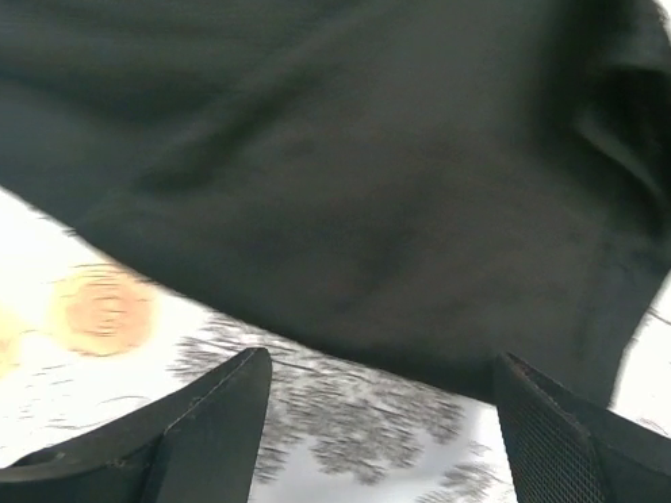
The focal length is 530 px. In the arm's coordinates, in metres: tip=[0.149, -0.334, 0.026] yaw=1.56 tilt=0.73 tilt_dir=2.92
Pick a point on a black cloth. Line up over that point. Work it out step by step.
Black cloth: at (424, 173)
Spot straight below the gripper: (372, 356)
Offset right in the image ≈ 0.014 m
Offset up in the image ≈ 0.052 m
Image right, in the arm's axes = (cos(yaw), sin(yaw)) = (cos(1.56), sin(1.56)) = (0.011, 1.000)
Image up, in the arm's axes = (-sin(yaw), cos(yaw)) = (-1.000, 0.011)
Move = offset right * image right + offset up * image up = 0.014 * (0.011, 1.000) + 0.052 * (-1.000, 0.011) = (-0.052, 0.015) m
Goal = tip + move = (0.149, -0.334) + (-0.052, 0.015) = (0.097, -0.319) m
Distance to move = sqrt((-0.052)^2 + 0.015^2) = 0.054 m
Already lined up (within 0.02 m)? 0.054 >= 0.02, so no
